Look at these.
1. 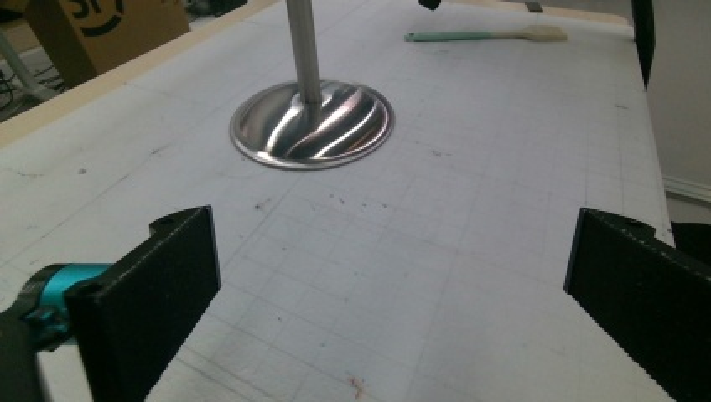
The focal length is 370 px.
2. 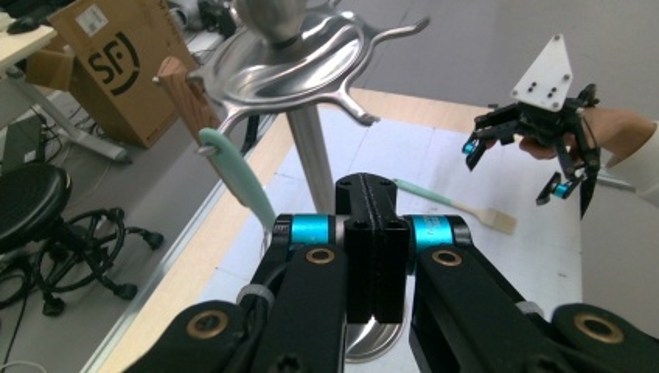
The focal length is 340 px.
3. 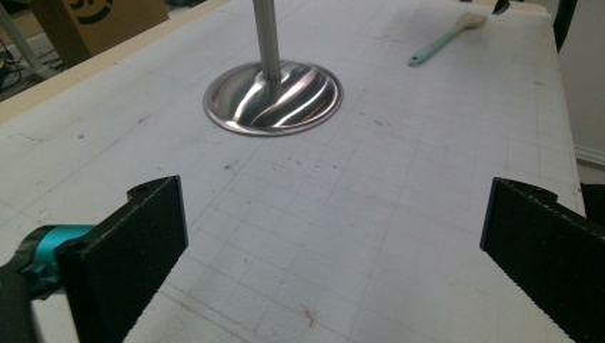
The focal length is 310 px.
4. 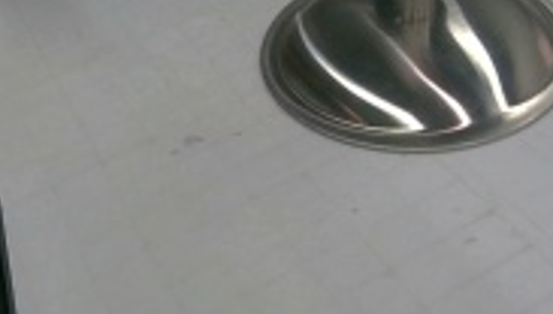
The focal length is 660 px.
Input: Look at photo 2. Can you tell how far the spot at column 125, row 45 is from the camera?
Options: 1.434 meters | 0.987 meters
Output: 1.434 meters
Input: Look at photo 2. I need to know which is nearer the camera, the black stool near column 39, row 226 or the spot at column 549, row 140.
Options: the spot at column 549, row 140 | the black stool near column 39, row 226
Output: the spot at column 549, row 140
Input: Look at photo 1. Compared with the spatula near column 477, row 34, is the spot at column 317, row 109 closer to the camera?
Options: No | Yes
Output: Yes
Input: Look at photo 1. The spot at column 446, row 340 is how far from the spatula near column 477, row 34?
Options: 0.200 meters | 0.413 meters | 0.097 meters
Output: 0.413 meters
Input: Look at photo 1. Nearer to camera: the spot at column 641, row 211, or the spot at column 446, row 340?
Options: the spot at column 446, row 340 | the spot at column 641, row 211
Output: the spot at column 446, row 340
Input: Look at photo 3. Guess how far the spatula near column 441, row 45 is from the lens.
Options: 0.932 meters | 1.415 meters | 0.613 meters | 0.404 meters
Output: 0.404 meters
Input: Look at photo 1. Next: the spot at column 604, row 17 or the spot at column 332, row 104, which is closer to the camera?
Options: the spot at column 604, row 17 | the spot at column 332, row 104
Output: the spot at column 332, row 104
